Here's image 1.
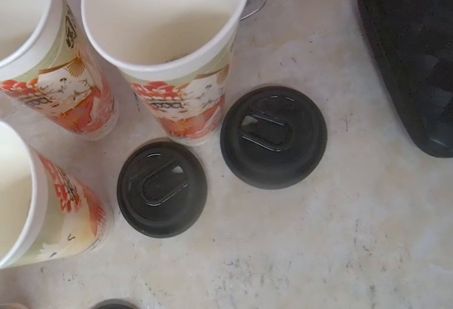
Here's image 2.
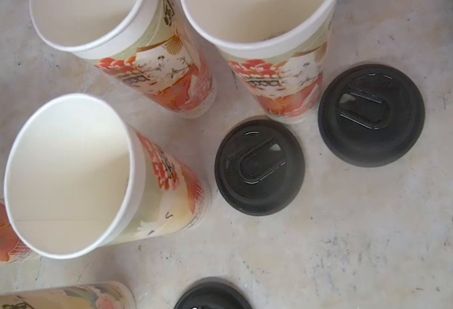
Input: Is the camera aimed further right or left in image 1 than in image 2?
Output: Right.
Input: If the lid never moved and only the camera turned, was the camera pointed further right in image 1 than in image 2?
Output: Yes.
